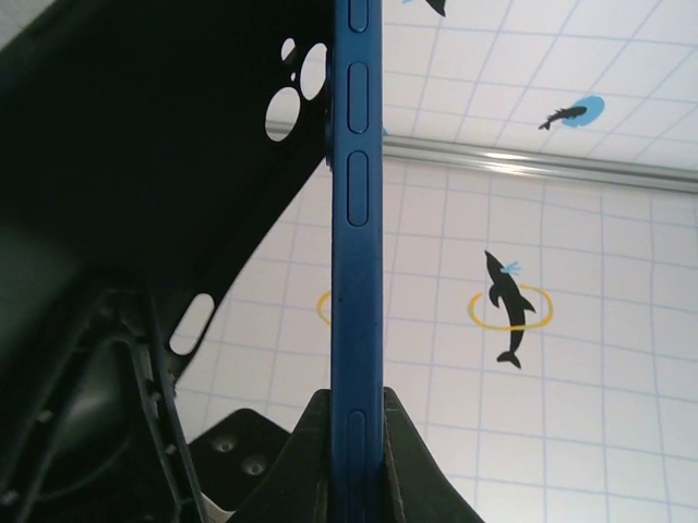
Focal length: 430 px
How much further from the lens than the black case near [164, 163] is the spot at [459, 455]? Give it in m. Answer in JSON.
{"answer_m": 0.519}
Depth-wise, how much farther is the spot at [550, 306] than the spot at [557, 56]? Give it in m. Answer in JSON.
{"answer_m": 0.144}
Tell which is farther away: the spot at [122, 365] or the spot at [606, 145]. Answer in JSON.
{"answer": "spot at [606, 145]"}
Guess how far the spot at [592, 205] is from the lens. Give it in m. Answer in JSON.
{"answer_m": 0.734}
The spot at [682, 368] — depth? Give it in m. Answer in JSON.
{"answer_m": 0.655}
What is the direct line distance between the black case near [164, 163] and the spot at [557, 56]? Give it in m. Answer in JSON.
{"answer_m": 0.591}
